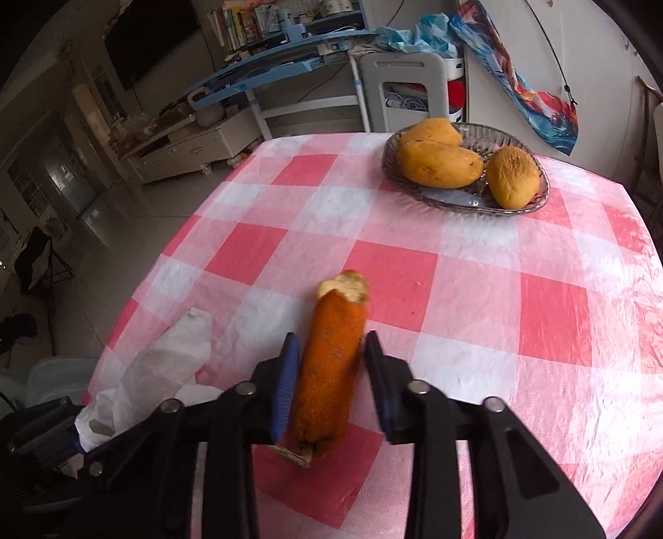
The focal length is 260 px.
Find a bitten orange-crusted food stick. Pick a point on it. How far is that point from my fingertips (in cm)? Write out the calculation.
Where the fingertips would meet: pixel (333, 348), depth ≈ 12.9 cm
Bitten orange-crusted food stick: pixel (327, 371), depth ≈ 10.4 cm
Forward = object depth − fingertip depth = 10.4 − 12.9 = -2.5 cm
Right of the fingertips ≈ -0.3 cm
Down from the fingertips ≈ 0.4 cm
Total distance = √(forward² + right² + down²) = √((-2.5)² + (-0.3)² + 0.4²) = 2.5 cm
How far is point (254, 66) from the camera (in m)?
0.702
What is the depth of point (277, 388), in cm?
8.0
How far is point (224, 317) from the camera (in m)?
0.156
